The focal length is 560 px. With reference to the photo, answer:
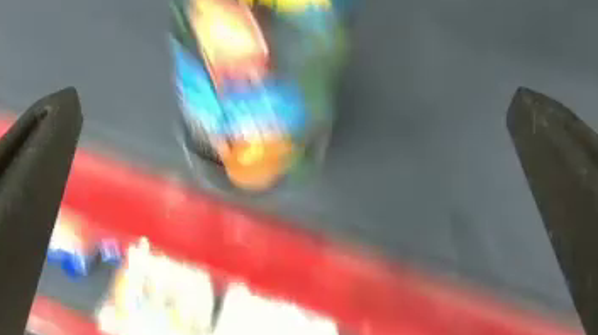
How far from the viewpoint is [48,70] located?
9.91 inches

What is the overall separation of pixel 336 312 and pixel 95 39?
17.1 cm

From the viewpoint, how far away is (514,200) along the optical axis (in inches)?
9.96

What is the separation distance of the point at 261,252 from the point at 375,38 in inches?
5.38

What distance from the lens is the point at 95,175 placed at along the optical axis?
0.228m

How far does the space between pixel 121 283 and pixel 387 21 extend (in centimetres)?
43.6

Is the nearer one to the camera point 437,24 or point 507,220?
point 507,220

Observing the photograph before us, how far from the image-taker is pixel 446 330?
0.728 ft

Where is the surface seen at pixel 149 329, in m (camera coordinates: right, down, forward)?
(-0.157, 0.169, 0.591)

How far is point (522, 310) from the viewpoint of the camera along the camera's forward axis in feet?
0.736

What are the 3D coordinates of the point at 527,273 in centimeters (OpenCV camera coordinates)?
(9.0, 4.1, 23.4)

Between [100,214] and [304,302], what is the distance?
0.303ft

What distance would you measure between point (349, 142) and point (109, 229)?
0.112 meters

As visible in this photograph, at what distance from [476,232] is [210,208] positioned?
11.0cm

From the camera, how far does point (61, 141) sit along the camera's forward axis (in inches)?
4.43

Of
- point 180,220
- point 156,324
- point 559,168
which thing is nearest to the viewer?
point 559,168

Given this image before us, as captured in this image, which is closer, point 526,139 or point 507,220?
point 526,139

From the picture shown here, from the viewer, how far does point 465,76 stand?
291 millimetres

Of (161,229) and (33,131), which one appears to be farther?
(161,229)

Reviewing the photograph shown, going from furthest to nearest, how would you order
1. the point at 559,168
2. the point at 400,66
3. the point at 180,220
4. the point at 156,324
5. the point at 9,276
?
the point at 156,324 > the point at 400,66 > the point at 180,220 > the point at 559,168 > the point at 9,276

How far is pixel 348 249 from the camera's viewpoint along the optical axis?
22.7cm

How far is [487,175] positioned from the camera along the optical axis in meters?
0.258

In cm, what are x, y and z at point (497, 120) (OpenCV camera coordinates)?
(9.5, -2.3, 27.8)
